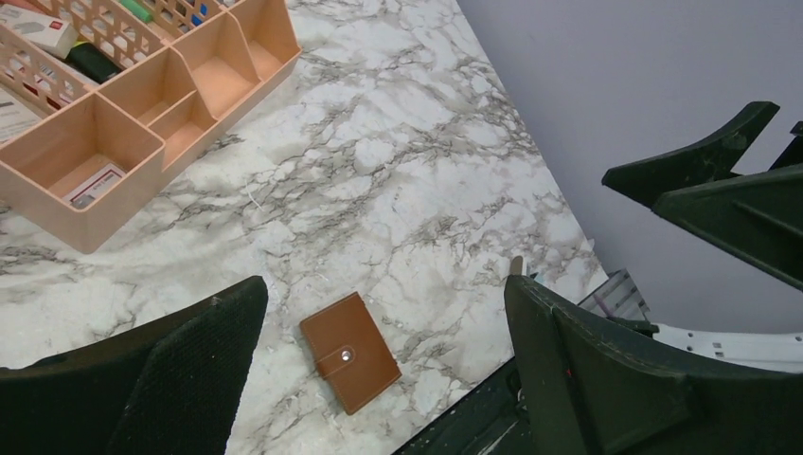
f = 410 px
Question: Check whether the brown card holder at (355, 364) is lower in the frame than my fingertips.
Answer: yes

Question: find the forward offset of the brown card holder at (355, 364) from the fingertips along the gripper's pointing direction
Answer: approximately 8 cm

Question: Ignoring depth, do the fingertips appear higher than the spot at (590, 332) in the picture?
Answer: yes

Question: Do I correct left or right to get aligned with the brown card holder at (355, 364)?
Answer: left

